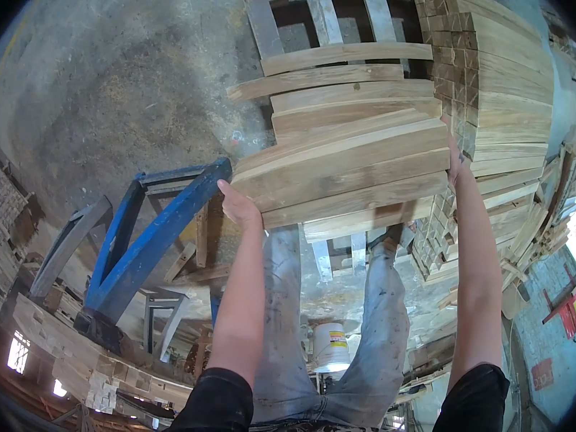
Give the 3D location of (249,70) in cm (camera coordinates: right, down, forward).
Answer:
(-11.5, -44.2, 56.1)

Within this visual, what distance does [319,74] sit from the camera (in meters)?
0.444

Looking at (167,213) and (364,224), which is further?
(364,224)

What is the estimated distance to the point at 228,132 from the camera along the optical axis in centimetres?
69.4

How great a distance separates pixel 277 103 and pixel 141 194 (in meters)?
0.604

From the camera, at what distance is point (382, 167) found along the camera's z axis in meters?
0.373

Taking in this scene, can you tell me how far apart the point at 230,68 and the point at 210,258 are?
3.081 ft

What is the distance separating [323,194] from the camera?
17.32 inches

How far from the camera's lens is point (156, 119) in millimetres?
634

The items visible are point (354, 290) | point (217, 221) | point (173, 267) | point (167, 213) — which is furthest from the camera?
point (354, 290)

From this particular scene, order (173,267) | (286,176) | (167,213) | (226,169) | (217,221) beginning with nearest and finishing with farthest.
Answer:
(286,176) < (167,213) < (226,169) < (217,221) < (173,267)

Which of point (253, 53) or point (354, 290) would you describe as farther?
point (354, 290)

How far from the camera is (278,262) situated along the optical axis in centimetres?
62.9

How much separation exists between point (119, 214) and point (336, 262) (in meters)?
0.902

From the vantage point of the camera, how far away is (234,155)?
749 millimetres

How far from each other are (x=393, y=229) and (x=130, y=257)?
84.9cm

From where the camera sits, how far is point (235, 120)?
66.6cm

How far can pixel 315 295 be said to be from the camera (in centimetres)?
133.2

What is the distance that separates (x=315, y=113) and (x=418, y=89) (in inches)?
11.67

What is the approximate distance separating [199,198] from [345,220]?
45.3 centimetres

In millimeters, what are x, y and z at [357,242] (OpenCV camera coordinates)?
(280, 106, 860)

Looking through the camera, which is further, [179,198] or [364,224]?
[364,224]

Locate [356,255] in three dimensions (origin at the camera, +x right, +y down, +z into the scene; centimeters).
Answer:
(29.3, 16.7, 90.4)
